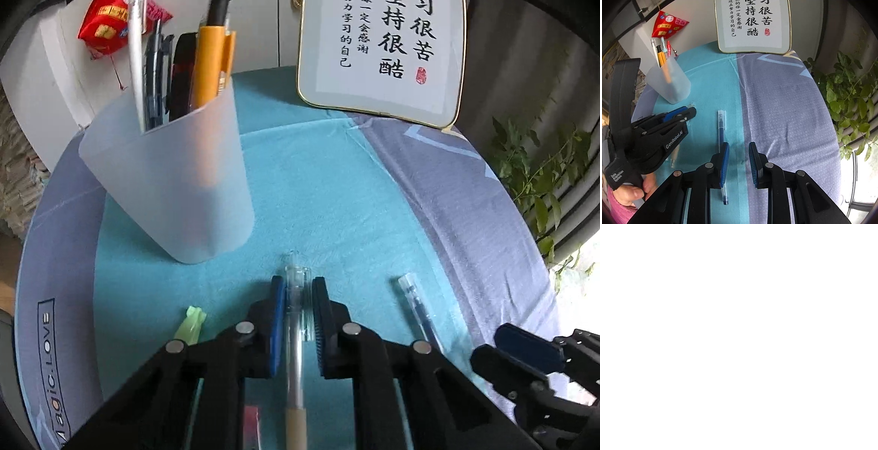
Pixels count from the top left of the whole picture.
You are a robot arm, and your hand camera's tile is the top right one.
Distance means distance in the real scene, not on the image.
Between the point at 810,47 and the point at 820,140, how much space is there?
70.5 centimetres

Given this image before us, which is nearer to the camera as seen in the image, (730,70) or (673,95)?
(673,95)

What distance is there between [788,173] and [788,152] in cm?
5.8

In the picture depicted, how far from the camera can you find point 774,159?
0.406ft

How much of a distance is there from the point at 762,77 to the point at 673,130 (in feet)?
0.57

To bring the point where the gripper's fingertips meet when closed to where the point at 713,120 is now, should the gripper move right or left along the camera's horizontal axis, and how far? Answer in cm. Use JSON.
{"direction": "left", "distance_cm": 4.4}

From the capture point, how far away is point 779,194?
4.7 cm

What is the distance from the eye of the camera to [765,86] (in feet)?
0.59

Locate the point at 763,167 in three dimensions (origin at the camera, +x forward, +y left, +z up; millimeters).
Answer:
(78, -19, -40)

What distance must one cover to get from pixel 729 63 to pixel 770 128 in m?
0.18

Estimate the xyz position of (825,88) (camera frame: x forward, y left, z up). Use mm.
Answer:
(277, -307, 104)

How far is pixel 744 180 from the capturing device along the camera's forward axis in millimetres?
120

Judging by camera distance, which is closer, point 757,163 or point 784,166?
point 757,163

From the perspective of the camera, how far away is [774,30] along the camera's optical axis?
0.574 feet

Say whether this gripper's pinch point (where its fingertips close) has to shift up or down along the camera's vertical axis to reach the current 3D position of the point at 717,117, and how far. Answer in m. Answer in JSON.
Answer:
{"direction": "up", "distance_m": 0.037}

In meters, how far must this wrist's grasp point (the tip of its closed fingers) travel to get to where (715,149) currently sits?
0.04

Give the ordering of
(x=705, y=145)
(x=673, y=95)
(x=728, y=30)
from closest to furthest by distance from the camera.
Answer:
(x=705, y=145) → (x=673, y=95) → (x=728, y=30)

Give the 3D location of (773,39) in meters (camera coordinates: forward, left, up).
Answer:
(0.191, -0.080, 0.187)

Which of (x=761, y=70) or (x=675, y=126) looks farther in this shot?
(x=761, y=70)

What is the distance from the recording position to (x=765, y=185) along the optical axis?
0.07 meters

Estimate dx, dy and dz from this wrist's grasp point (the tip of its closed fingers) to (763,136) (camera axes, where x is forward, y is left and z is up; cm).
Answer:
(1.3, -3.2, 1.0)

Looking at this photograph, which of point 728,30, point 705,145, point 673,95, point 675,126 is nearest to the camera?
point 675,126

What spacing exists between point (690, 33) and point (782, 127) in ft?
2.17

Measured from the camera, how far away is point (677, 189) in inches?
1.89

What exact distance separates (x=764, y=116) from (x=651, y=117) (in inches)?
7.34

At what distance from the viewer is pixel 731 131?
0.15 meters

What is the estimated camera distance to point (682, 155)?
0.15m
